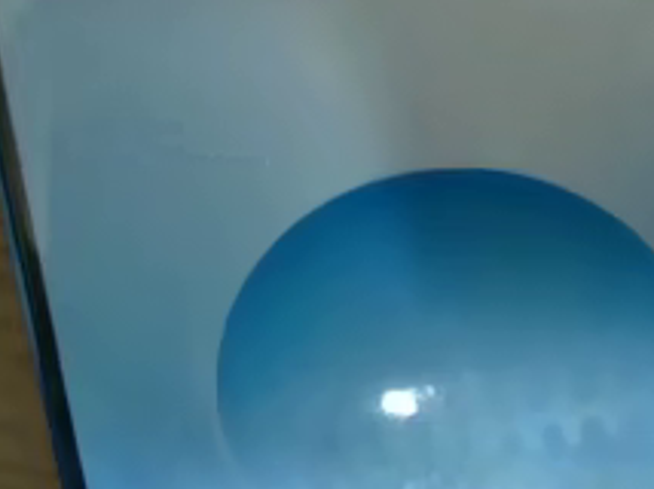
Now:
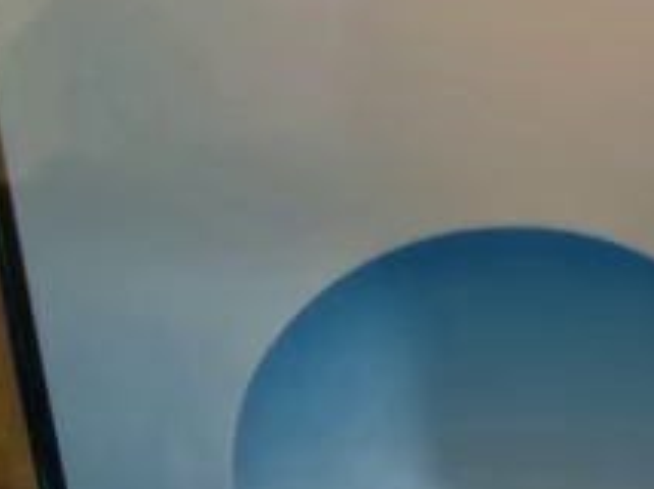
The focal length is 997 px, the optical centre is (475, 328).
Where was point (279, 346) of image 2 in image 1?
[256, 278]
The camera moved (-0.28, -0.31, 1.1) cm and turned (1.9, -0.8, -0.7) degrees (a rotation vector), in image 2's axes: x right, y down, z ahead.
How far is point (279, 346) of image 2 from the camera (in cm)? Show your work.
Same point in image 1: (256, 278)
Lens distortion: small
Without the rotation = (256, 278) rotated by (-1.9, 0.8, 0.7) degrees = (271, 309)
Shift in y = 309 − 346 = -37 px
Pixels from centre = 309 − 328 = -19 px
Depth = (focal length × move down − pixels from centre × move ahead) ÷ shift = (997 × (-0.31) − (-19) × 1.1) ÷ (-37) = (-309.07 − (-20.9)) ÷ (-37) = -288.17 ÷ (-37) = 7.8 cm
